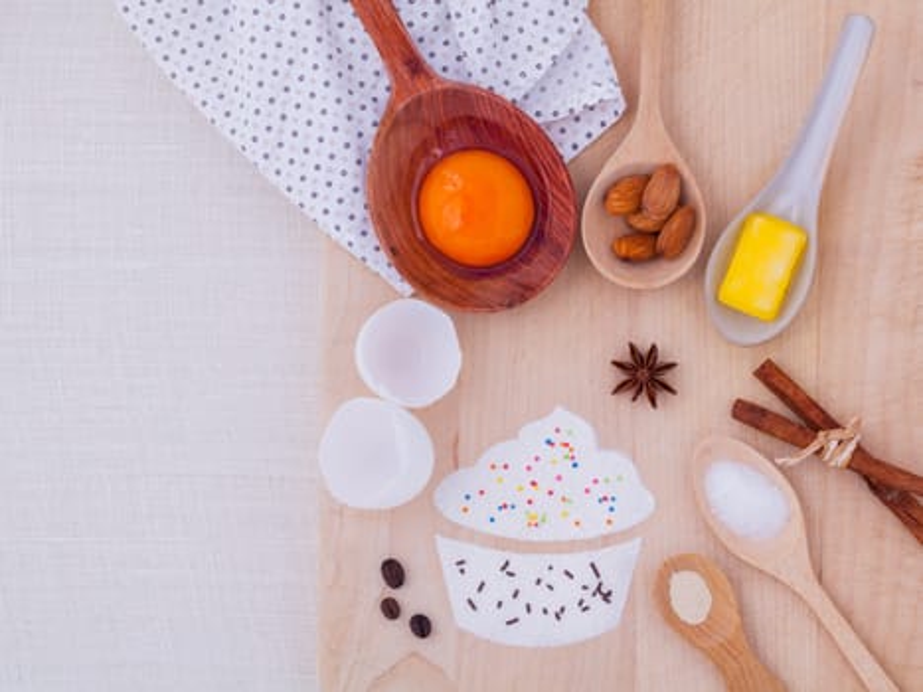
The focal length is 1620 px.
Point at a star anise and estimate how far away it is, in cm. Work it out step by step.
Position in the image: (643, 374)
Edge pixels: (613, 360), (674, 392)
Size in the image = √((674 - 613)² + (392 - 360)²) = 69 px
Physical size ≈ 2.6 cm
Depth = focal length × physical size / size in the image = 1620 × 2.6 / 69 = 61.0 cm
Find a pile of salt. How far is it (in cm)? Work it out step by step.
Position in the image: (746, 501)
Edge pixels: (708, 469), (781, 528)
Size in the image = √((781 - 708)² + (528 - 469)²) = 94 px
Physical size ≈ 3.6 cm
Depth = focal length × physical size / size in the image = 1620 × 3.6 / 94 = 62.0 cm
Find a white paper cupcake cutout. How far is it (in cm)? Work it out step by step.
Position in the image: (542, 511)
Edge pixels: (508, 645), (580, 418)
Size in the image = √((580 - 508)² + (645 - 418)²) = 238 px
Physical size ≈ 9.1 cm
Depth = focal length × physical size / size in the image = 1620 × 9.1 / 238 = 61.9 cm
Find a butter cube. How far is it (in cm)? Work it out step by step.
Position in the image: (761, 265)
Edge pixels: (746, 313), (781, 220)
Size in the image = √((781 - 746)² + (313 - 220)²) = 99 px
Physical size ≈ 3.7 cm
Depth = focal length × physical size / size in the image = 1620 × 3.7 / 99 = 60.5 cm
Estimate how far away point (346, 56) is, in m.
0.629
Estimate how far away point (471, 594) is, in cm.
61.8
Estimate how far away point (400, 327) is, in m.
0.609
